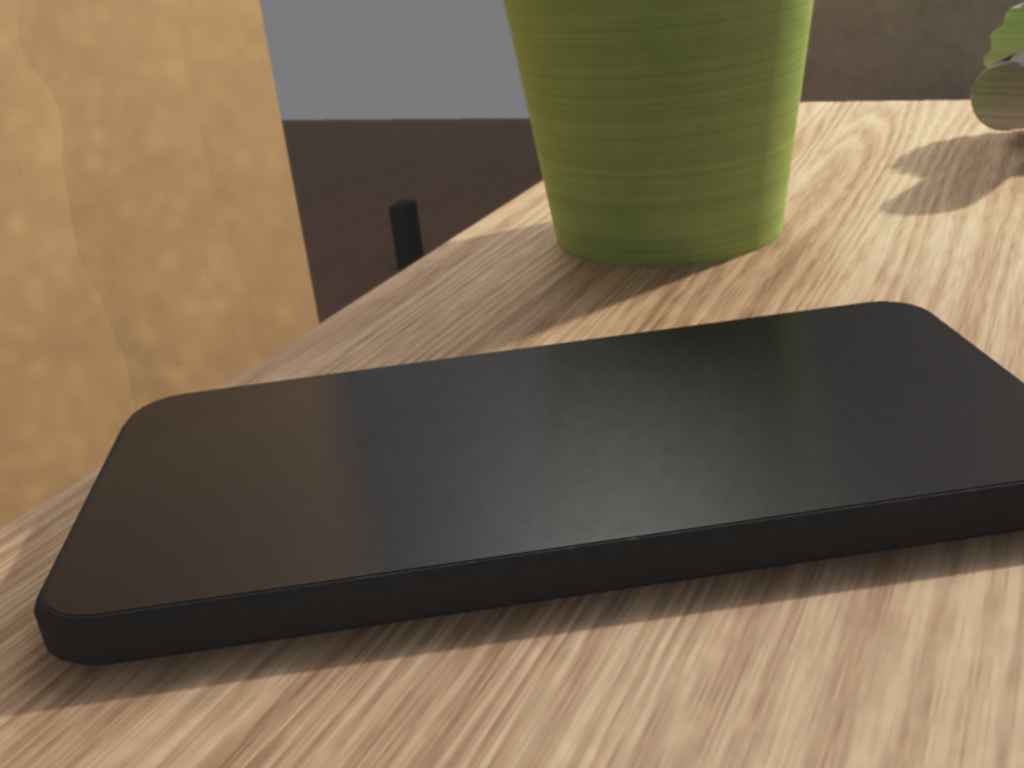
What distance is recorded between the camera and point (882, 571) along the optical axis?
6.03 inches

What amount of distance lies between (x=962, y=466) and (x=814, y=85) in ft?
2.092

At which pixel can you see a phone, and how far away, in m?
(534, 479), 0.170 m

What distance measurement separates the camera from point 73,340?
1.540 feet

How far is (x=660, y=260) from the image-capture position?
278 millimetres

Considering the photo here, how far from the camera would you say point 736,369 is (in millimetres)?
199

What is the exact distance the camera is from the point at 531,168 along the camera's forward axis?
4318 millimetres

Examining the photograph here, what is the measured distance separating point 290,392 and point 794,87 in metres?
0.148

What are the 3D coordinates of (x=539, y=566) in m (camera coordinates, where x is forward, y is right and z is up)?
(0.151, 0.004, -0.025)

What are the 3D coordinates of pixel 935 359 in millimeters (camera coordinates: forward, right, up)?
(195, 75, 4)

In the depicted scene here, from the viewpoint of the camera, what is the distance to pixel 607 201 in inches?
10.79

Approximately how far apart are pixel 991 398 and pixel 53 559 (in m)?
0.155

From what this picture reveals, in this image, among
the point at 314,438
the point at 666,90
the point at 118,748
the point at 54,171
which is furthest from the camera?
the point at 54,171

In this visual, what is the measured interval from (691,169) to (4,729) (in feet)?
0.624

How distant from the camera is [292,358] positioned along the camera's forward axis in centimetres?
24.8

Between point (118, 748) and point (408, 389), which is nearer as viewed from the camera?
point (118, 748)

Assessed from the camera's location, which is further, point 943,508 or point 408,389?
point 408,389

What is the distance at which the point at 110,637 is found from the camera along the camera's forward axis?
5.83 inches
